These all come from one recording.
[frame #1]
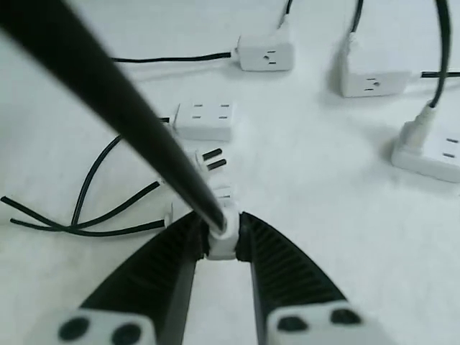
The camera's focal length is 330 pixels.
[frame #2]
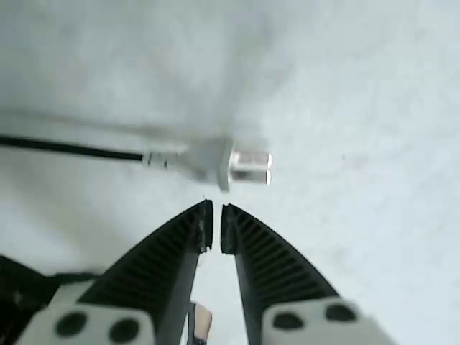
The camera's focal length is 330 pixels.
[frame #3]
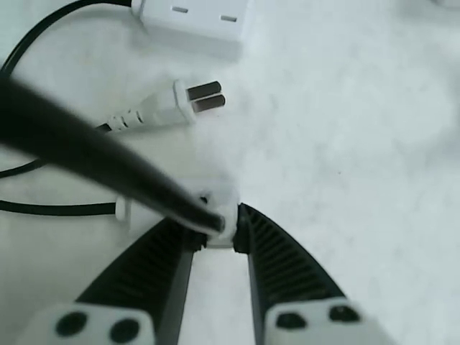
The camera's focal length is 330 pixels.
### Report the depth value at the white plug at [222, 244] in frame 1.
12.1 centimeters

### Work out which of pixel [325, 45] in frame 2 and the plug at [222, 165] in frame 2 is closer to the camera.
pixel [325, 45] in frame 2

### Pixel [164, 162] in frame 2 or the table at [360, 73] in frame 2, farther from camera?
pixel [164, 162] in frame 2

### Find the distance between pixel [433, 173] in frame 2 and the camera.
13.8 centimeters

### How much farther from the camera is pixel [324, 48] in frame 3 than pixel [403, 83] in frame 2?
4.1 centimeters

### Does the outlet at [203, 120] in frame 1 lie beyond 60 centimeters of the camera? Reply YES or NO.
NO

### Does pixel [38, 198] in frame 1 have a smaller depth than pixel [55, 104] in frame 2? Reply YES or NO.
NO

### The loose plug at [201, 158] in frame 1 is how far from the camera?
24.8 centimeters

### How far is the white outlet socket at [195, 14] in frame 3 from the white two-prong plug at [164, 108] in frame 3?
4.2 centimeters

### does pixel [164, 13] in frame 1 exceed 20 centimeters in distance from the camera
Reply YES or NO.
YES

